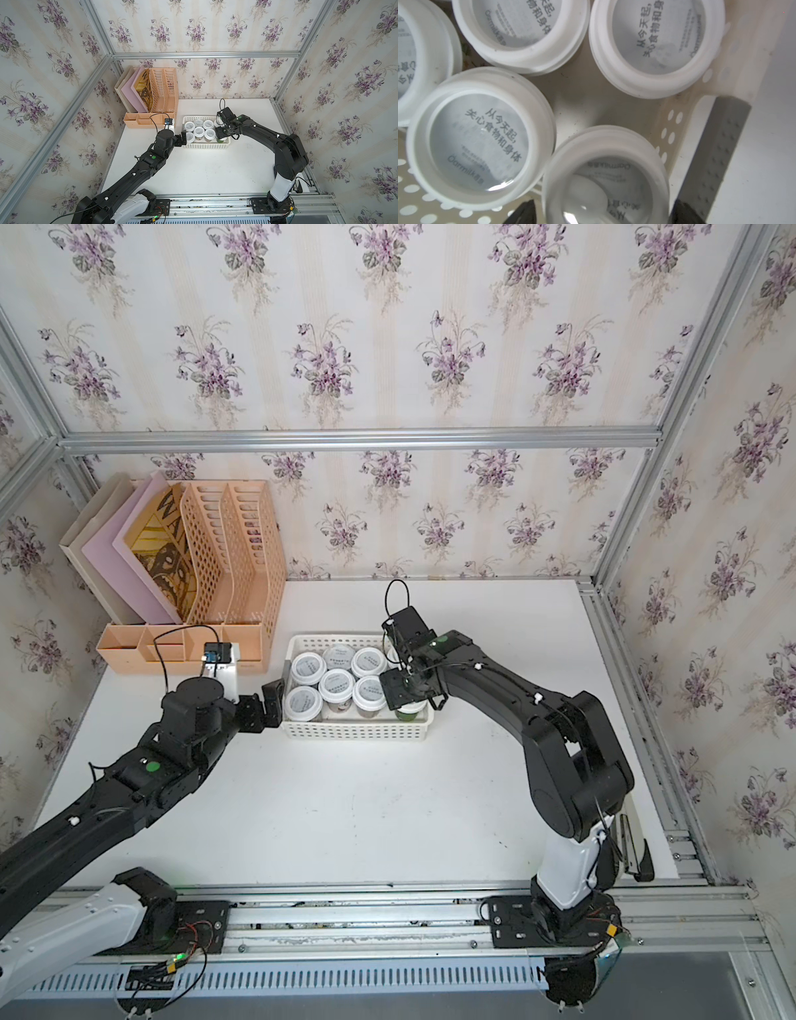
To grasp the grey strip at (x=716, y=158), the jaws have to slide right.
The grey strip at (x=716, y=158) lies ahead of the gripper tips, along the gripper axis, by 1.3 cm.
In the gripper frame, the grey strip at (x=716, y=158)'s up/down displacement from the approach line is 2.1 cm up.
